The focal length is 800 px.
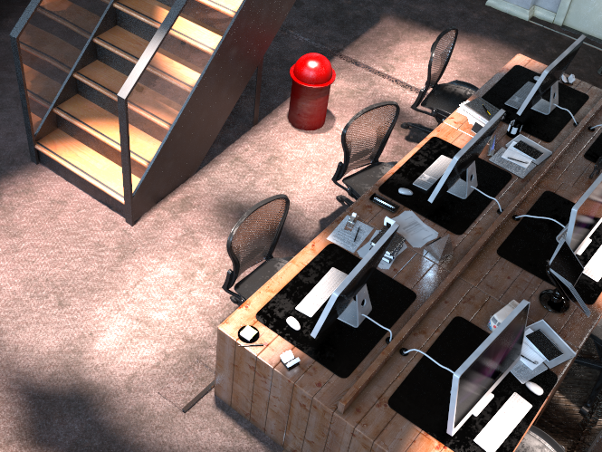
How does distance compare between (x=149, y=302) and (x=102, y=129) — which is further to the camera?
(x=102, y=129)

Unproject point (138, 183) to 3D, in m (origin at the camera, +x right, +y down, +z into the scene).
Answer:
(-1.28, -0.33, 6.21)

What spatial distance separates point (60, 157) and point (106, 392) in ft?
7.20

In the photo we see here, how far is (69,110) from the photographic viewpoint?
6.63 metres

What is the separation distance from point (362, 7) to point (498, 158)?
3503 millimetres

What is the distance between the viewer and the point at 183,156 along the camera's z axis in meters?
6.57

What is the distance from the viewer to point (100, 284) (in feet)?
19.5

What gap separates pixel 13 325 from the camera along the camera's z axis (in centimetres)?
560

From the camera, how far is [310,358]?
481 centimetres

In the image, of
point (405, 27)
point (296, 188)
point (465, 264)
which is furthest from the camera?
point (405, 27)

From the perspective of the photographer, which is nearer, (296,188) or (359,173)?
(359,173)

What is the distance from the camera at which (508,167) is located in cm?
621

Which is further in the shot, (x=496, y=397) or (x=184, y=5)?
(x=184, y=5)

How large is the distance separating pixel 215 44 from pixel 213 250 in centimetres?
161

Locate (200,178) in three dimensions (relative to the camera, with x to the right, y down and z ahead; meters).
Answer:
(-0.86, -0.40, 6.84)

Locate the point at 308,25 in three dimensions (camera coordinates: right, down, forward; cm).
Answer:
(8, -219, 871)

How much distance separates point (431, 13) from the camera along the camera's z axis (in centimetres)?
913

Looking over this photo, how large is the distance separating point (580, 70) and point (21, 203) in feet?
19.1

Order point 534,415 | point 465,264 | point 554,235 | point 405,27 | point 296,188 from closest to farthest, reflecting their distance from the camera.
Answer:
point 534,415, point 465,264, point 554,235, point 296,188, point 405,27

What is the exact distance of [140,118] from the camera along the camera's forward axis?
5802mm

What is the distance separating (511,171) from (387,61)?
264 centimetres

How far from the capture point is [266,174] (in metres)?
6.97

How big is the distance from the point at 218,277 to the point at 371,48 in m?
3.58
